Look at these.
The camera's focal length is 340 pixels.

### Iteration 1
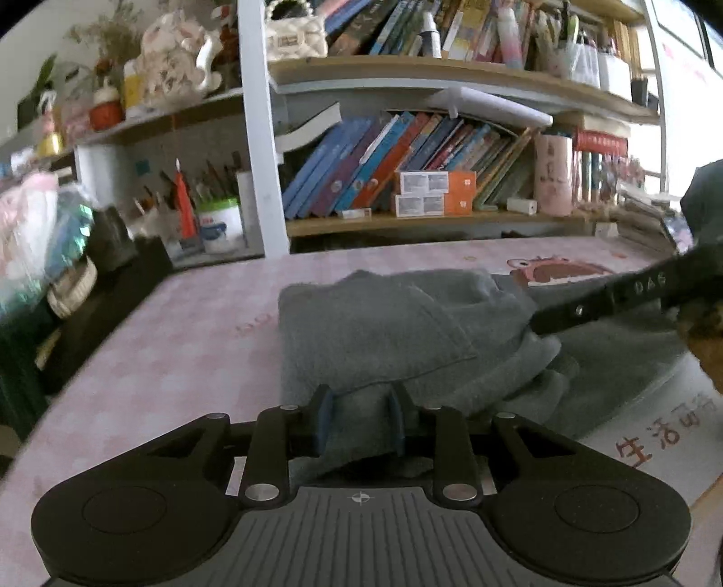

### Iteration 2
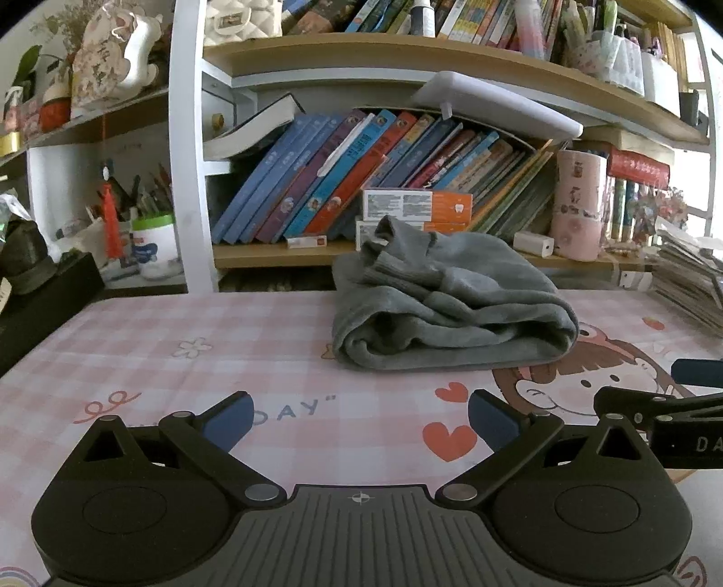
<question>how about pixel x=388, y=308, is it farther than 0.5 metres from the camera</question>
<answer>No</answer>
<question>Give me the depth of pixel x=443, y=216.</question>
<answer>0.413 metres</answer>
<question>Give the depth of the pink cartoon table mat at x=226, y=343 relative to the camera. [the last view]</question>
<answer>0.293 metres</answer>
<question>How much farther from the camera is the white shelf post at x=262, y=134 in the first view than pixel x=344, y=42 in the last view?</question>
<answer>0.142 metres</answer>
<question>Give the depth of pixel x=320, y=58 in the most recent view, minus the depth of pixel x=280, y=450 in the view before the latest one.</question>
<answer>0.290 metres</answer>
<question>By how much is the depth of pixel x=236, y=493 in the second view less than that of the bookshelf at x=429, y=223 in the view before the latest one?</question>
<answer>0.507 metres</answer>
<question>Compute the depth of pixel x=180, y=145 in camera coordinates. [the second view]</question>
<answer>0.329 metres</answer>
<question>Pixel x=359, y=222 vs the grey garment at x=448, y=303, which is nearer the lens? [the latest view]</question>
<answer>The grey garment at x=448, y=303</answer>
